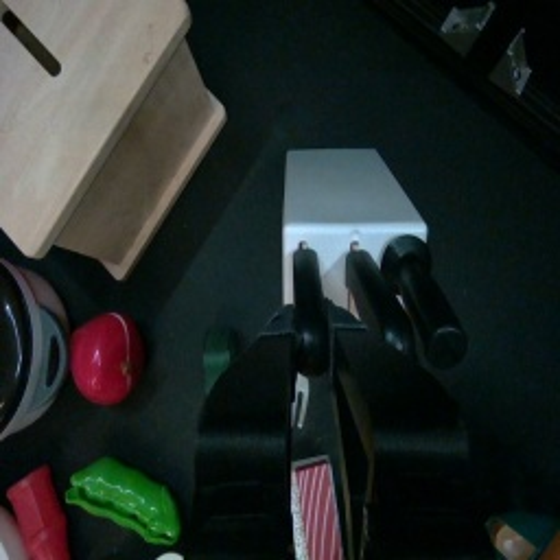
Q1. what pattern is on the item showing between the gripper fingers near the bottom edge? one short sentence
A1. It has red and white stripes.

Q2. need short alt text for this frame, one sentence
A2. A black gripper over a dark surface with a knife block, a wooden box-like object and some toy food.

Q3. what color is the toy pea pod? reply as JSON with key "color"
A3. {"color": "green"}

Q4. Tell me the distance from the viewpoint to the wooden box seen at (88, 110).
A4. about 0.201 metres

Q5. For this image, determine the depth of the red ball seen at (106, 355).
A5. about 0.257 metres

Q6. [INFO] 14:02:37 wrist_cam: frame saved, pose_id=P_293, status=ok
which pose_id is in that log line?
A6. P_293

